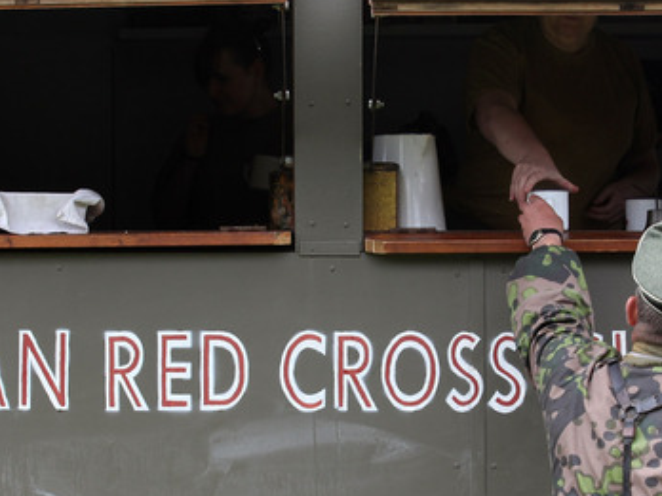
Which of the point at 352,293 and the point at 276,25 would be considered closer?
the point at 352,293

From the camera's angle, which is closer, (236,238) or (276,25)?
(236,238)

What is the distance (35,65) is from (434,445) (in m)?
5.70

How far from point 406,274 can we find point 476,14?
907 millimetres

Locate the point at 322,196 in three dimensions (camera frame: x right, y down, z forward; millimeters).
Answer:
(-24, -141, 7525)

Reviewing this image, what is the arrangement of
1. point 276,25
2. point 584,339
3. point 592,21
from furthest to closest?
point 276,25 → point 592,21 → point 584,339

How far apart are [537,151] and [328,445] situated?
1.00 metres

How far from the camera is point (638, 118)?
854 cm

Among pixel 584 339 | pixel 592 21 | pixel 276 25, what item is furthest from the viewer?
pixel 276 25

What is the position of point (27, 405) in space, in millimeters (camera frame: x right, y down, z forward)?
(-834, 434, 7513)

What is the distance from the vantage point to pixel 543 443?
745 cm

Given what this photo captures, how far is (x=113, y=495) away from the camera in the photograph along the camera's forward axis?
7.50 metres

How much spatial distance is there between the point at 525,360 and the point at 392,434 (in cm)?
77

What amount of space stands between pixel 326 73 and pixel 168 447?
1.12 m

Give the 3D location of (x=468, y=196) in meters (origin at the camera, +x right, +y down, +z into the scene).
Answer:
(0.43, -0.16, 8.42)

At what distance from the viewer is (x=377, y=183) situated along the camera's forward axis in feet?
25.1

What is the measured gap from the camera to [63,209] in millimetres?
7563

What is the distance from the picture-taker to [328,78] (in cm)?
753

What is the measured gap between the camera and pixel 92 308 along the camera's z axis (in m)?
7.49

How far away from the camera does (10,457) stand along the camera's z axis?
7.52 metres

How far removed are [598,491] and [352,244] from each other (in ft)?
5.85

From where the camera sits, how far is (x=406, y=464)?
747 centimetres
